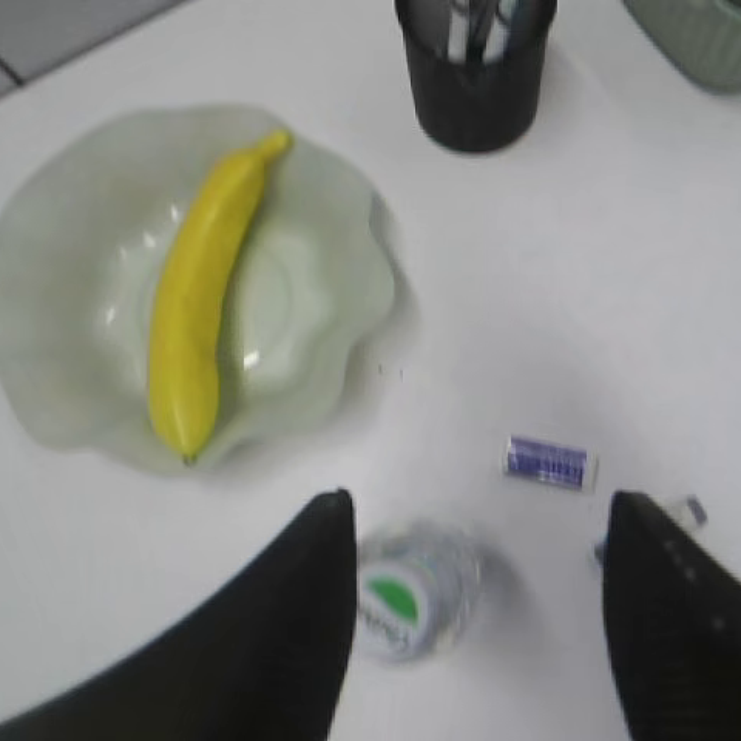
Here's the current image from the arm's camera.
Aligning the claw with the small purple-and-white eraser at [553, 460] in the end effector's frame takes 4.7 cm right and 14.0 cm down.
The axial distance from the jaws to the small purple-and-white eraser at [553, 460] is 27.3 cm.
